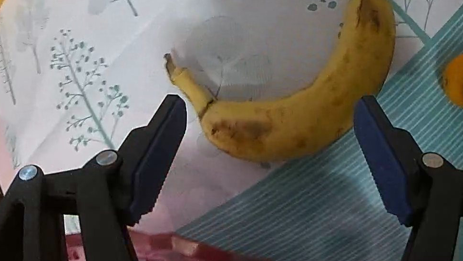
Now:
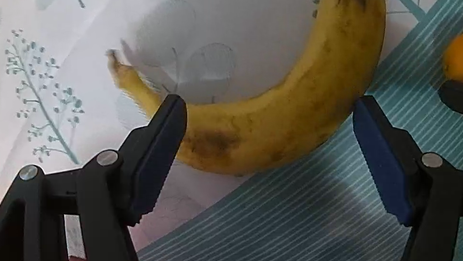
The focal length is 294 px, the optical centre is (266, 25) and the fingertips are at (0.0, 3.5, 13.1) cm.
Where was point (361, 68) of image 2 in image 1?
[373, 75]
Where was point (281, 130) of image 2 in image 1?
[307, 123]
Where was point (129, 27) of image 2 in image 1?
[179, 36]
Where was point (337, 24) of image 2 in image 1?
[356, 41]
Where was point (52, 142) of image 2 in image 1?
[91, 133]
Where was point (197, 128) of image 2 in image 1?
[237, 119]
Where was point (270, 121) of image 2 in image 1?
[298, 114]
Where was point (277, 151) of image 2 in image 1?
[303, 139]
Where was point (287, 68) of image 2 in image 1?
[314, 74]
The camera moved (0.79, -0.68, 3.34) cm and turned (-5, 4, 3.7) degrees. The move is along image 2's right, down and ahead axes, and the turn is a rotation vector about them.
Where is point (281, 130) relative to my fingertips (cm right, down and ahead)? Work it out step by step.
Match in image 1: (307, 123)
Lens distortion: small
With the camera's turn undone = (307, 123) rotated by (5, -4, -3.7) degrees = (291, 93)
Shift in y = 93 - 130 = -37 px
Pixels from centre = 93 - 25 = 68 px
Depth = (focal length * move down - pixels from centre * move ahead) / shift = (294 * (-0.68) - 68 * 3.34) / (-37) = (-199.92 - 227.12) / (-37) = -427.04 / (-37) = 11.5 cm
Right of the camera ≈ 0.6 cm
Down from the camera ≈ 4.3 cm
Offset = (right, down, depth) - fingertips = (0.6, 4.3, 11.5) - (0.0, 3.5, 13.1) = (0.6, 0.8, -1.6) cm
Between the fingers? yes
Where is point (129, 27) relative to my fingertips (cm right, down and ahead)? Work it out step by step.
Match in image 1: (179, 36)
Lens distortion: too large to triangulate
Depth ≈ 16.6 cm
Right of the camera ≈ -8.3 cm
Down from the camera ≈ 0.2 cm
Offset = (right, down, depth) - fingertips = (-8.3, 0.2, 16.6) - (0.0, 3.5, 13.1) = (-8.3, -3.3, 3.5) cm
Between the fingers? no
